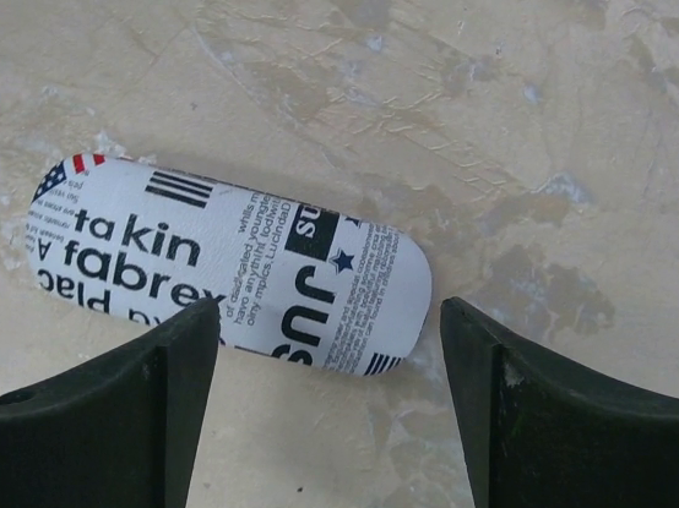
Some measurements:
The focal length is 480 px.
- What depth does the camera see the spot at pixel 407,209 at?
a. 13.2 cm
b. 59.1 cm
c. 21.8 cm
d. 35.9 cm
- c
- How far into the scene is the spot at pixel 522,389, counting from the camera?
a. 8.7 cm
b. 5.7 cm
- a
- Along the viewing direction, how far away is the spot at pixel 178,229?
a. 17.4 cm
b. 32.8 cm
- a
- What's the distance to the spot at pixel 282,32 from the camera position?
a. 22.1 cm
b. 40.8 cm
c. 11.9 cm
d. 75.4 cm
- a
